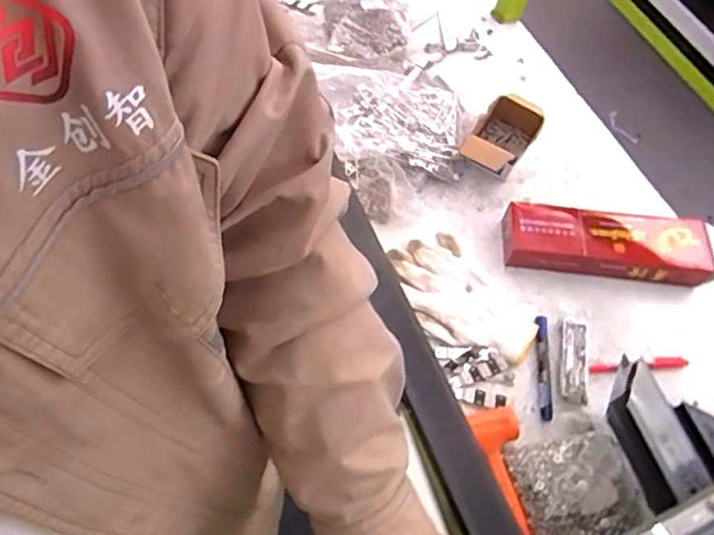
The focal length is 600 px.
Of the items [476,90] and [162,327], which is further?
[476,90]

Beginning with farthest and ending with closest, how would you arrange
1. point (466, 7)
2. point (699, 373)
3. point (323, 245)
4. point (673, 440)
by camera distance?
point (466, 7) → point (699, 373) → point (673, 440) → point (323, 245)

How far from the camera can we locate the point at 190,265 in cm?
23.2

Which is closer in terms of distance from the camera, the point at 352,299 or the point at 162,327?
the point at 162,327

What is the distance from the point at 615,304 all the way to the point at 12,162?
871mm

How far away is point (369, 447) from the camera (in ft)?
1.18

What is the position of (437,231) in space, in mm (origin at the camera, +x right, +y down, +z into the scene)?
(123, -55, 936)

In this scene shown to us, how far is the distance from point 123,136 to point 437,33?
1090 millimetres

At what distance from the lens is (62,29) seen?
0.576 feet

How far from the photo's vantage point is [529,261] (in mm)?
889

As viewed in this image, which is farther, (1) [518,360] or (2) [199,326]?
(1) [518,360]

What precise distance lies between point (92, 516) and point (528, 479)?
22.23 inches

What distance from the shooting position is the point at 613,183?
98.7 cm

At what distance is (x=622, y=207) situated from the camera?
0.96 m

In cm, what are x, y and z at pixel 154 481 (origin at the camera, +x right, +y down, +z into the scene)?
(-11.5, 12.2, 33.3)

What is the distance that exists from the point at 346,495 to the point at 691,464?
1.551ft

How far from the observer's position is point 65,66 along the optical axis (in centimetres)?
18.3

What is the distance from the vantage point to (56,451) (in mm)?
255

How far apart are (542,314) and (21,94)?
0.78 metres

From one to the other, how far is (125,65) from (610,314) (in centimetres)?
84.2

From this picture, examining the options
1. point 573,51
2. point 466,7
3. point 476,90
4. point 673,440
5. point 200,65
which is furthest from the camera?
point 573,51

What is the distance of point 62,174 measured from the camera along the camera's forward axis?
7.98 inches

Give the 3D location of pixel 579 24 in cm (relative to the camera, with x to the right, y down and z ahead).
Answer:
(72.7, -79.7, 201.4)
